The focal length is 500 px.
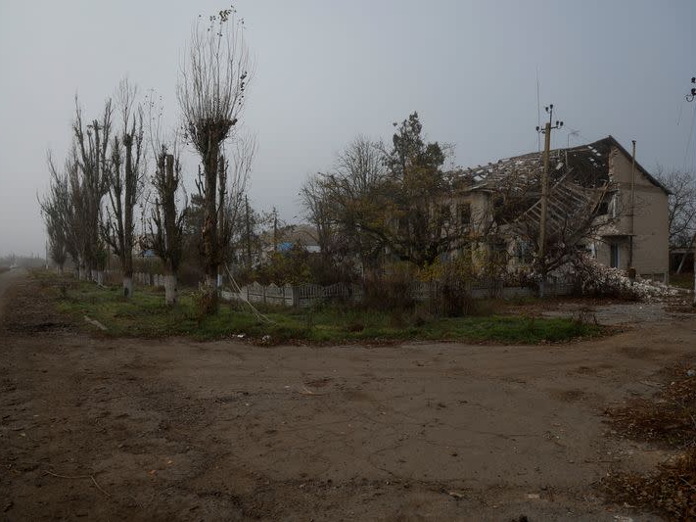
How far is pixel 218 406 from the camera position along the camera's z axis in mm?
6843

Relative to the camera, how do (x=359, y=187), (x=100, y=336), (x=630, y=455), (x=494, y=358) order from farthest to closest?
(x=359, y=187)
(x=100, y=336)
(x=494, y=358)
(x=630, y=455)

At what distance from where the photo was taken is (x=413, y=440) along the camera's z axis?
5485mm

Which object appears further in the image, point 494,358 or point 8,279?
point 8,279

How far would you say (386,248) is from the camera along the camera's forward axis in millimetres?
22880

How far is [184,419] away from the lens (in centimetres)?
631

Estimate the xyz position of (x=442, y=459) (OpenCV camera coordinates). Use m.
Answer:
(0.95, 1.99, 4.95)

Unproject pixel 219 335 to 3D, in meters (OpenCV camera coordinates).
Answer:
(-3.24, 1.89, 12.70)

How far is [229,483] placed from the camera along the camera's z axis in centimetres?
451

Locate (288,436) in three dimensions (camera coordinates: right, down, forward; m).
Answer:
(-0.68, 2.00, 5.69)

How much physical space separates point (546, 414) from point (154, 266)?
33.3 metres

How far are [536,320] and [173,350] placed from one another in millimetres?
8879

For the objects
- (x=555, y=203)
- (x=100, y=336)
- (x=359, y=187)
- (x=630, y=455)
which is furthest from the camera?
(x=359, y=187)

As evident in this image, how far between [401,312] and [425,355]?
3.59 meters

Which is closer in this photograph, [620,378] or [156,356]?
[620,378]

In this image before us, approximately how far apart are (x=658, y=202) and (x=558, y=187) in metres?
12.9

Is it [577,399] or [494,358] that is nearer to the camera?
[577,399]

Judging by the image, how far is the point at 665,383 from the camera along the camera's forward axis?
7548 mm

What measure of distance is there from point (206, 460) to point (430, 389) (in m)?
3.66

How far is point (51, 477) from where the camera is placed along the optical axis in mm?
4640

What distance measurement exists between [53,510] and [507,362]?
7.56m

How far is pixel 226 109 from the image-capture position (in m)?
15.5

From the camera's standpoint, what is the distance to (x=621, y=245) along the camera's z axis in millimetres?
31656
